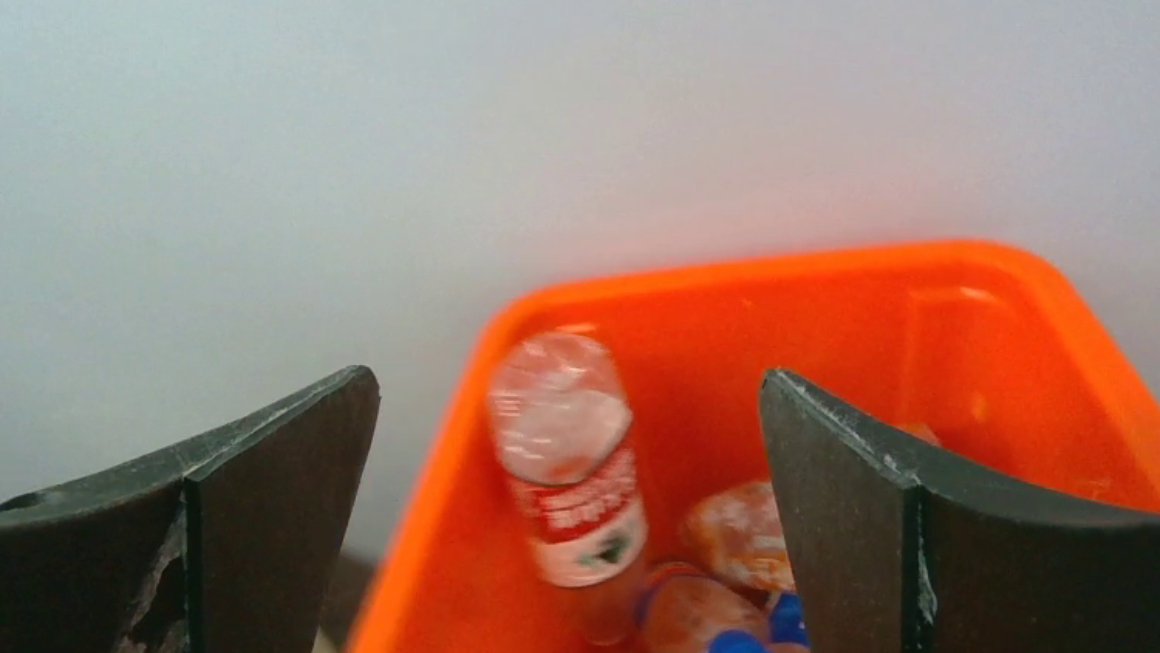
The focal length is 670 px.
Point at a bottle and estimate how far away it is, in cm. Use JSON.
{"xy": [560, 417], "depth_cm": 33.2}
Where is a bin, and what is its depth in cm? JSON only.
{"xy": [944, 331], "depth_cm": 36.6}
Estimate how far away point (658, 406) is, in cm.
42.8
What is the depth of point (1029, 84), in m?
0.327
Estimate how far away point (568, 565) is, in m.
0.342
